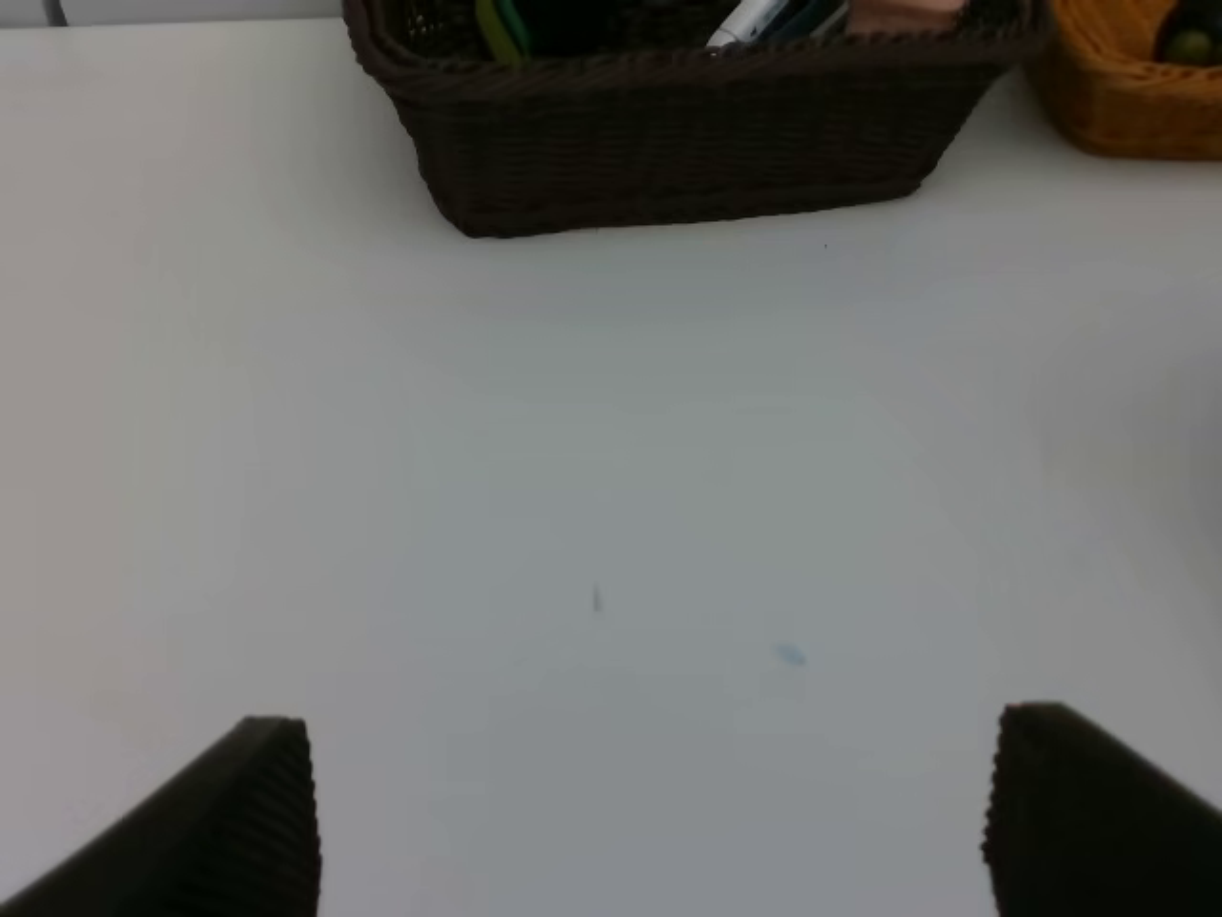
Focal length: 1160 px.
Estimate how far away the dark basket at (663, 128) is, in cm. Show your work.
Physical span ≈ 25.1 cm
Edge pixels: (401, 118), (965, 118)
Span in pixels = 965 - 401 = 564 px
Distance from the camera = focal length · physical span / span in pixels = 1160 · 25.1 / 564 = 51.6 cm
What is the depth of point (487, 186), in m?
0.510
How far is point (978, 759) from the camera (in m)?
0.398
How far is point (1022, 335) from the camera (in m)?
0.533
